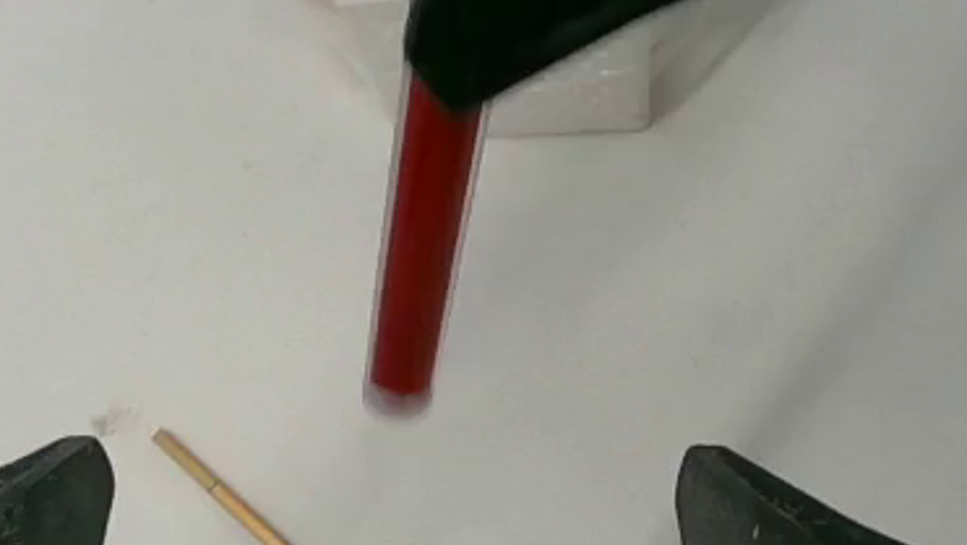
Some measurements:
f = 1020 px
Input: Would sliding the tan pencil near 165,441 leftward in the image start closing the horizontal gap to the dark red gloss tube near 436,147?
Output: no
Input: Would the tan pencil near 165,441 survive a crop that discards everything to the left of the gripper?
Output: no
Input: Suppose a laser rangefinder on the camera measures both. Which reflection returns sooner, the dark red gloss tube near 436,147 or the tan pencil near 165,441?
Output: the dark red gloss tube
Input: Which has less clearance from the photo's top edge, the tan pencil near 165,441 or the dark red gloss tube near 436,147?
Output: the dark red gloss tube
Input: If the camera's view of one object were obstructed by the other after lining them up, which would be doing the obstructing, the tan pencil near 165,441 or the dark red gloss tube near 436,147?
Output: the dark red gloss tube
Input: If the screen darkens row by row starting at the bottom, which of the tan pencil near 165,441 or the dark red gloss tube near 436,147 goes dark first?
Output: the tan pencil
